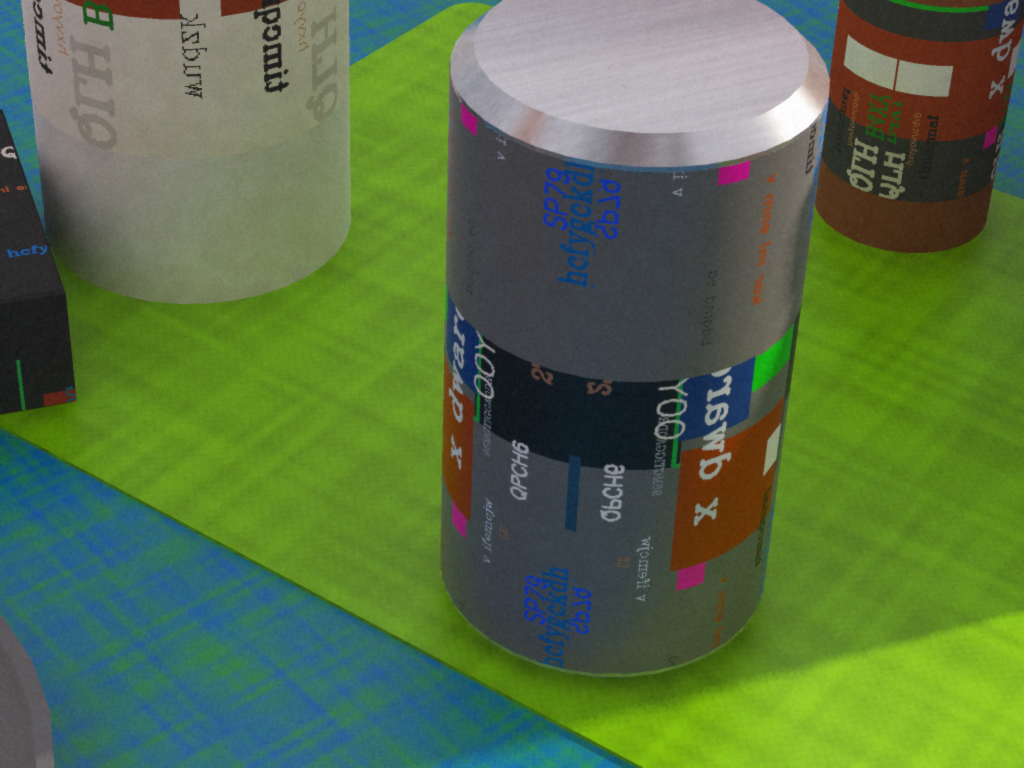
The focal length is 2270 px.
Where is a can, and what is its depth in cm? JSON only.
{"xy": [621, 321], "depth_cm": 38.6}
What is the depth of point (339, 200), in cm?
55.2
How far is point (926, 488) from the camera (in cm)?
49.1
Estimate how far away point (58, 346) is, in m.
0.495
